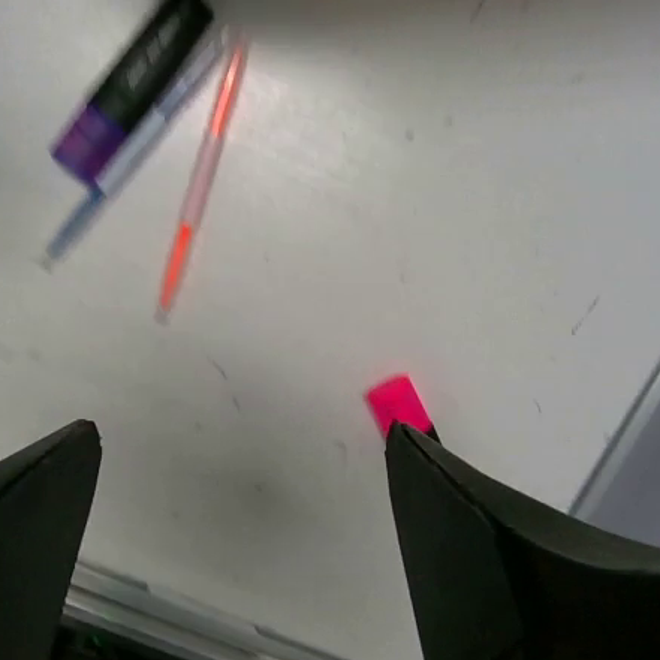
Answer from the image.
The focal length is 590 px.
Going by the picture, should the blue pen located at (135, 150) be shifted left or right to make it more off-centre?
left

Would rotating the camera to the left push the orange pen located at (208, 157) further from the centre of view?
no

